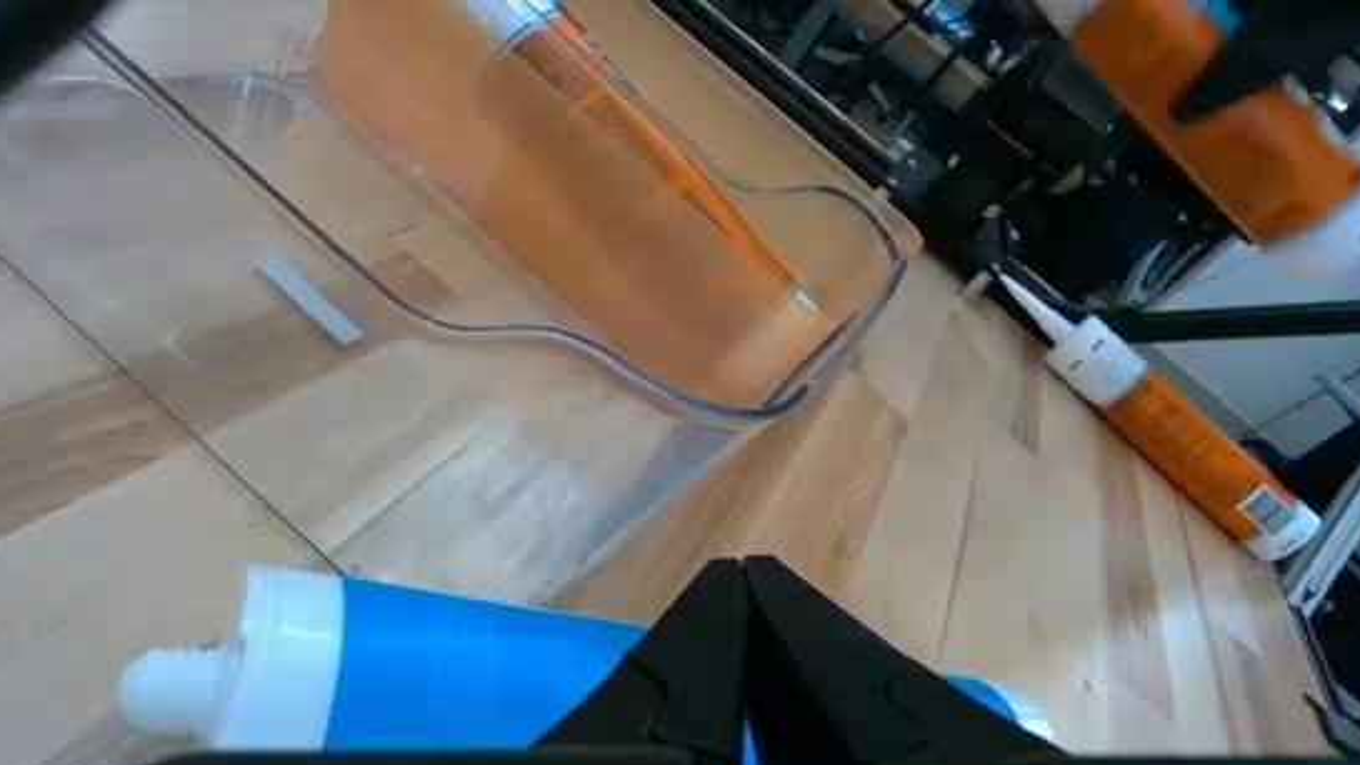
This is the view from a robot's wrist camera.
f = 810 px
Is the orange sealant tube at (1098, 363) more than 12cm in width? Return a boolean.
False
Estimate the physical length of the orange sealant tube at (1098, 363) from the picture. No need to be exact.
0.30m.
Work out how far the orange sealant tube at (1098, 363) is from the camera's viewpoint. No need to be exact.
0.63m.
